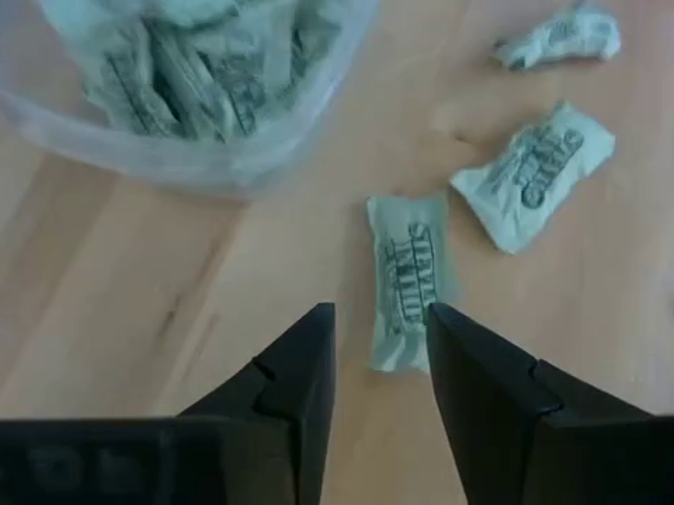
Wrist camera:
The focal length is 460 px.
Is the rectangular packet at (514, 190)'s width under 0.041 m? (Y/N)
Y.

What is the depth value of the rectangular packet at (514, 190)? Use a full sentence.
In camera coordinates, the rectangular packet at (514, 190) has a depth of 0.149 m.

